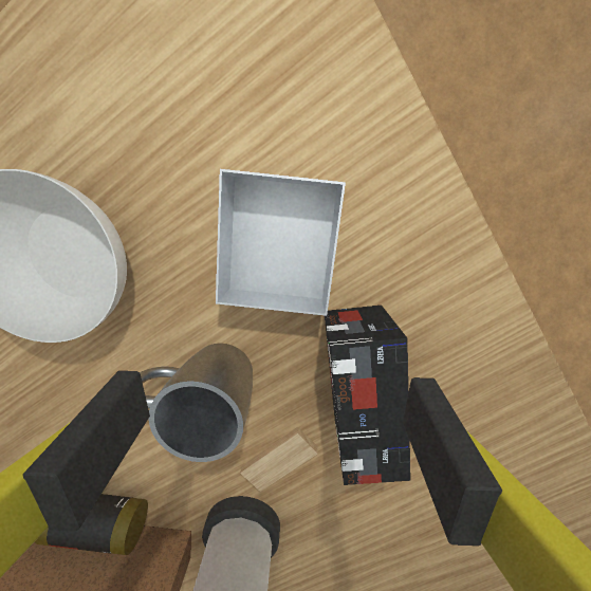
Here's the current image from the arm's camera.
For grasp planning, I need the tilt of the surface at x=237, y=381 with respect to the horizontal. 88 degrees
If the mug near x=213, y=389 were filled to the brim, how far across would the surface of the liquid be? 7 centimetres
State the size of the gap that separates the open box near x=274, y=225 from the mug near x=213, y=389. 5 centimetres
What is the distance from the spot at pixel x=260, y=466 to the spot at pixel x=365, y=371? 19 centimetres
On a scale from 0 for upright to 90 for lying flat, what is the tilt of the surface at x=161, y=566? 0 degrees
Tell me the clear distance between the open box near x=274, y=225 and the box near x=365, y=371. 1 centimetre
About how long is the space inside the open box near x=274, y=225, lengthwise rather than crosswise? 10 centimetres
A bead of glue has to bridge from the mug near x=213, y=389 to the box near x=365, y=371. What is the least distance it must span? 7 centimetres
